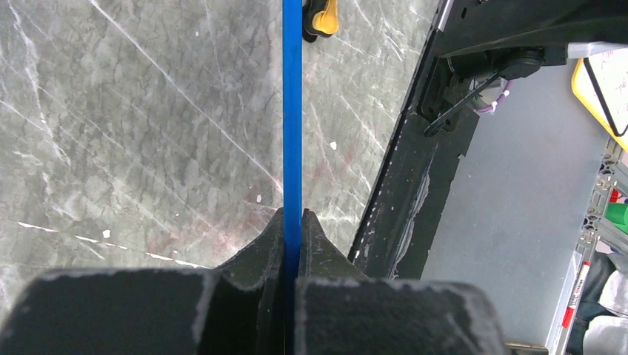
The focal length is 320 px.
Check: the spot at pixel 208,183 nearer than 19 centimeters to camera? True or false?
false
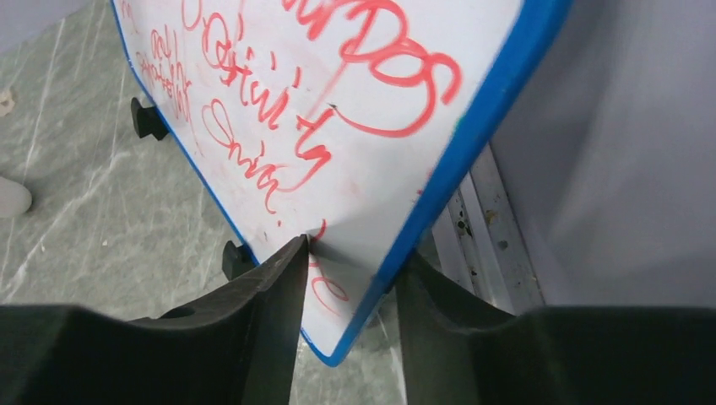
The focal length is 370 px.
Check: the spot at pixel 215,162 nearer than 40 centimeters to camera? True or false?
true
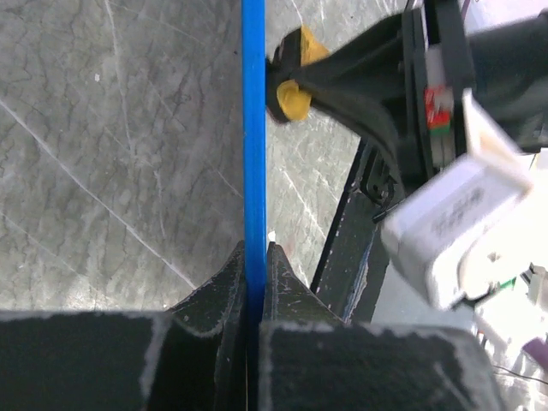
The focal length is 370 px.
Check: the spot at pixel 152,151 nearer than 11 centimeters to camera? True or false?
false
